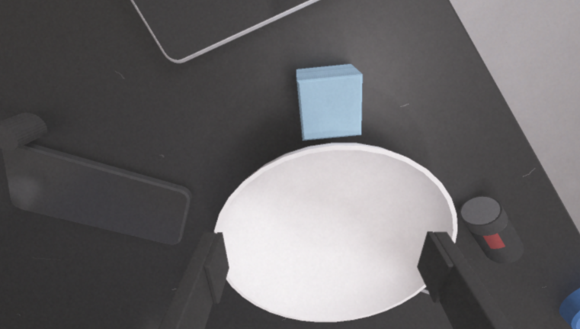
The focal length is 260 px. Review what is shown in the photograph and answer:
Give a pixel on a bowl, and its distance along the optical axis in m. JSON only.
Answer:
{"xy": [332, 231], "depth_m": 0.256}

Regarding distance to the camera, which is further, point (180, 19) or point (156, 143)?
point (156, 143)

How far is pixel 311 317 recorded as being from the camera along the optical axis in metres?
0.26

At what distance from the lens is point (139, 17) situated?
0.17 metres

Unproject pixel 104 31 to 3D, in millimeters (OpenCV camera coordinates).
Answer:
(-119, -86, 178)

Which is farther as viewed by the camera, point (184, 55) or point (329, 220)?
point (329, 220)

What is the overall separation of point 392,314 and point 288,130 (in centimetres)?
28.1

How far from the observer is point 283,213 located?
24.5 cm

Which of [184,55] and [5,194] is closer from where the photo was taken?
[184,55]

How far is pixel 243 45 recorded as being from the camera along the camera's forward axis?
180 millimetres

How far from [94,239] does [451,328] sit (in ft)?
1.44

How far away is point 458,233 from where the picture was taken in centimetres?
26.0

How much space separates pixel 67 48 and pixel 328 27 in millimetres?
174

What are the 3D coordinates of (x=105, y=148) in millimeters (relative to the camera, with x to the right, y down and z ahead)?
(-147, -13, 220)

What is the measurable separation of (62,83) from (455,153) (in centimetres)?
30.4

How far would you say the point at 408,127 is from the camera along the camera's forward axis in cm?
20.6

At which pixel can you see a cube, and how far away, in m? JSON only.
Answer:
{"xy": [330, 101], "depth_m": 0.159}

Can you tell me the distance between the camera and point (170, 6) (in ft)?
0.53

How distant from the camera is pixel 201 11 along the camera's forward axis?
0.16m
